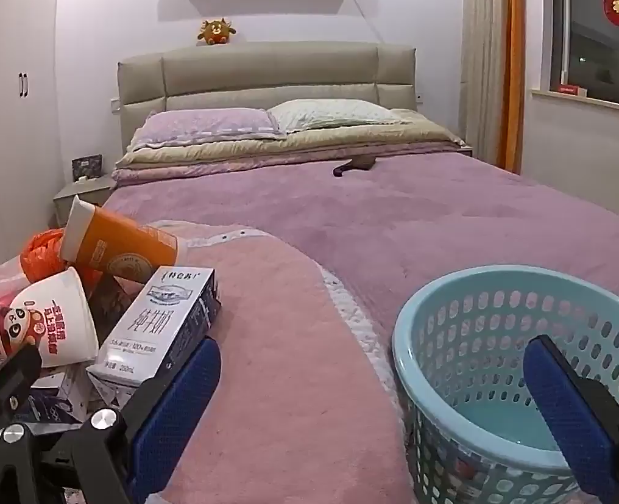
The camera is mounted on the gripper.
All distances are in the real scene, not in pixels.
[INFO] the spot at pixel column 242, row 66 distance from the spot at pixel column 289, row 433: 2.13 m
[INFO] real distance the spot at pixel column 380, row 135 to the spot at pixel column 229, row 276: 1.54 m
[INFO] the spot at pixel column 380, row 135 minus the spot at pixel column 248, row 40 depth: -0.32 m
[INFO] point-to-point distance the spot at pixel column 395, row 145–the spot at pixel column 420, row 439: 1.65 m
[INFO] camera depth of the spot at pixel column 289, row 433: 0.20 m
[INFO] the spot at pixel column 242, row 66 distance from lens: 1.95 m
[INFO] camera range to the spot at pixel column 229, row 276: 0.36 m
